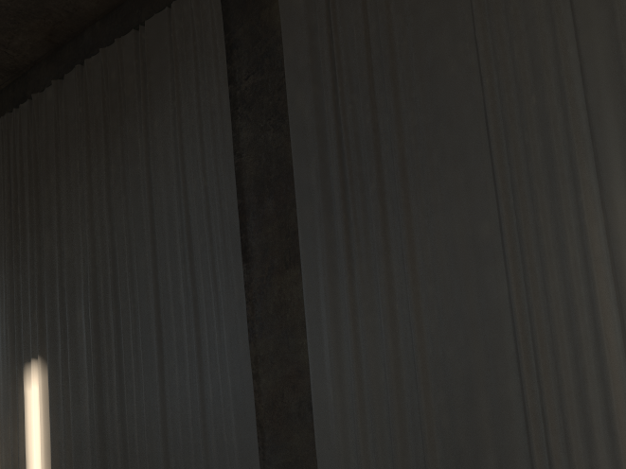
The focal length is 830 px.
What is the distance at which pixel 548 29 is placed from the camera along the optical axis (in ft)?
26.8

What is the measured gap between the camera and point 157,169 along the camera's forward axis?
461 inches

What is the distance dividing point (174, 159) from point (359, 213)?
3.30m

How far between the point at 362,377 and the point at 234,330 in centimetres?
208

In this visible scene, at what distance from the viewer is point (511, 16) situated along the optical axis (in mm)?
8413

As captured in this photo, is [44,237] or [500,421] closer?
[500,421]

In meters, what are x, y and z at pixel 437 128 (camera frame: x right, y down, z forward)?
(1.28, -1.07, 8.75)

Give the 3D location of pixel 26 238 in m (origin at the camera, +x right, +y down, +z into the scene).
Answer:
(-4.47, 0.11, 13.64)

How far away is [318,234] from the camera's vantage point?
31.3 ft

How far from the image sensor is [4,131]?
1459 centimetres

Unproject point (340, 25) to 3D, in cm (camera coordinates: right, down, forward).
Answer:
(33, -233, 996)

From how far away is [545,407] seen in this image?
7.22m

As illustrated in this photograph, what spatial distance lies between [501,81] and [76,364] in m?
7.28

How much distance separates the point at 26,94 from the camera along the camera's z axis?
14.7m

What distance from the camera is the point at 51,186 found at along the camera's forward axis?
13.4 metres

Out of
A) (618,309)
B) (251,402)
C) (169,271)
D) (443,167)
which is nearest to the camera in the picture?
(618,309)

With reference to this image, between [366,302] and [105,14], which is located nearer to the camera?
[366,302]

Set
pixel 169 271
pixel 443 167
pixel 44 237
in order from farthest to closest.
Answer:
pixel 44 237
pixel 169 271
pixel 443 167

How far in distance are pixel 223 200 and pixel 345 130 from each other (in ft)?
6.63

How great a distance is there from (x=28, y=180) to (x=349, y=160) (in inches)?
257

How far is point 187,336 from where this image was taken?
10648 millimetres

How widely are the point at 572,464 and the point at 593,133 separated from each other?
298 cm

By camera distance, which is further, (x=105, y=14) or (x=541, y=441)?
(x=105, y=14)
